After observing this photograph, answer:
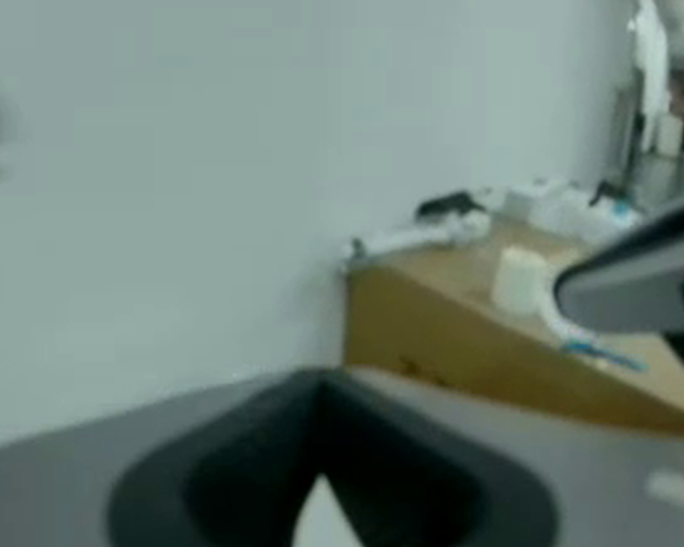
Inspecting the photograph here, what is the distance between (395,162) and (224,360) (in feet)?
2.153

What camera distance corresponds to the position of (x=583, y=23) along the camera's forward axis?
5.190 ft

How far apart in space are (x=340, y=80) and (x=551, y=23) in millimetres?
1312

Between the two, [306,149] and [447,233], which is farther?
[447,233]

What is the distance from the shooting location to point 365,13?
27.59 inches

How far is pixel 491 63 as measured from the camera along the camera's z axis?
1099mm

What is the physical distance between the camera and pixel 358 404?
9.3cm

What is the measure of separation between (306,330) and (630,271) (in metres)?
0.896

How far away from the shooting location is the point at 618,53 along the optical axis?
2.249 m

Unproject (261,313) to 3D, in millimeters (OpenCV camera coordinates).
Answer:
(-184, 95, 859)

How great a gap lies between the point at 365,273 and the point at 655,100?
16.813 ft

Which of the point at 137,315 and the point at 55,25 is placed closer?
the point at 55,25

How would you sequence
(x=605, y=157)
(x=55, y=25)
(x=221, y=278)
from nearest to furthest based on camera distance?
(x=55, y=25), (x=221, y=278), (x=605, y=157)

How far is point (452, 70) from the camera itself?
975 millimetres

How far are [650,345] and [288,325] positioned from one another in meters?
0.789

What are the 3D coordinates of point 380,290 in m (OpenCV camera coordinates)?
(0.092, 0.043, 0.901)

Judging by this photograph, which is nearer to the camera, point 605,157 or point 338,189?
point 338,189

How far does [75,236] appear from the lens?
1.719 feet

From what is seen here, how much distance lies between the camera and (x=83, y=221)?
20.57 inches

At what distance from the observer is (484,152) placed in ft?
4.138

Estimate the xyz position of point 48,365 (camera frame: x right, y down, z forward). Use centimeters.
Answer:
(-52.1, 19.0, 57.3)

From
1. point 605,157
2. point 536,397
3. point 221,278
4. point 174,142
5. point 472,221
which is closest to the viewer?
point 174,142

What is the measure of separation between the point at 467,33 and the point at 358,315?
2.956 ft
